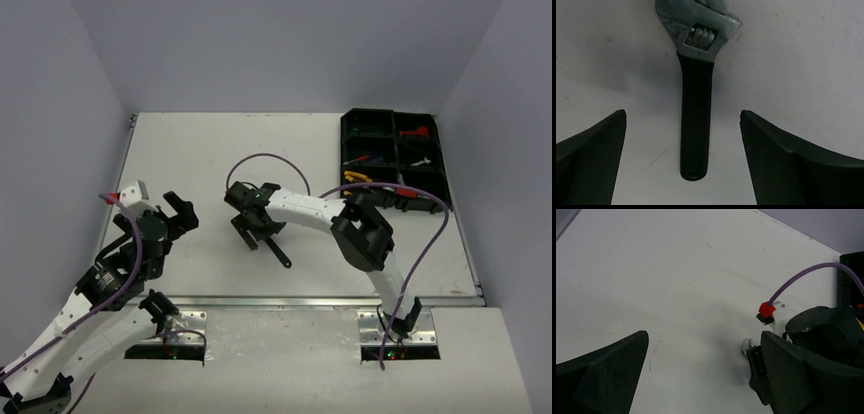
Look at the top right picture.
What's the forward offset of the black-handled adjustable wrench at (694, 84) from the fingertips along the tool axis? Round it. about 2 centimetres
